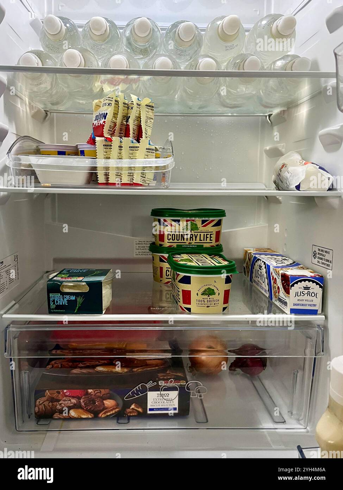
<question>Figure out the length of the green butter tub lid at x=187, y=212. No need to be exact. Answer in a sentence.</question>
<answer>The true length of the green butter tub lid at x=187, y=212, not its pixel size, is 12 cm.</answer>
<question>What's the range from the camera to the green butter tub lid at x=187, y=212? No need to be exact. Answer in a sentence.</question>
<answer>The camera sees the green butter tub lid at x=187, y=212 at a depth of 89 cm.</answer>
